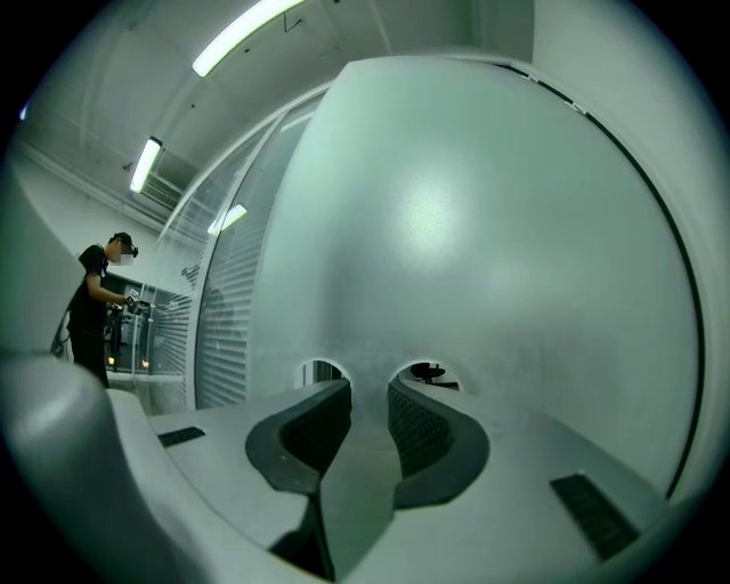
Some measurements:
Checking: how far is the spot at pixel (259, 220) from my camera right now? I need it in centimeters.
Roughly 37.7 centimeters
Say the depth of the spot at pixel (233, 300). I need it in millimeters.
Roughly 333 millimeters
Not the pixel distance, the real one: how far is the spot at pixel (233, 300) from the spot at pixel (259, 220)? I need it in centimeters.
Roughly 20.7 centimeters
